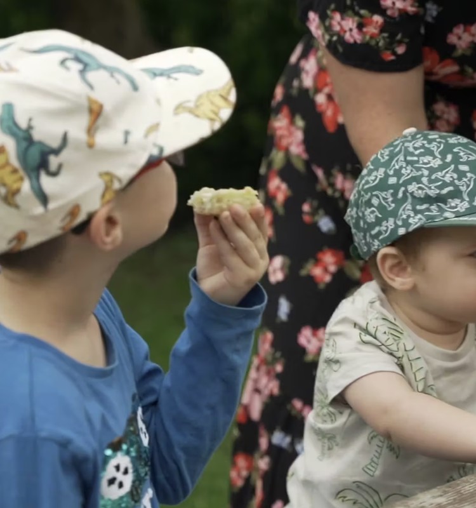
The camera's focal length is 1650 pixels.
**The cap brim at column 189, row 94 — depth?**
1.42 meters

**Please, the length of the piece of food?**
0.06 meters

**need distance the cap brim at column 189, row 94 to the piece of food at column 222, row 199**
0.11 meters

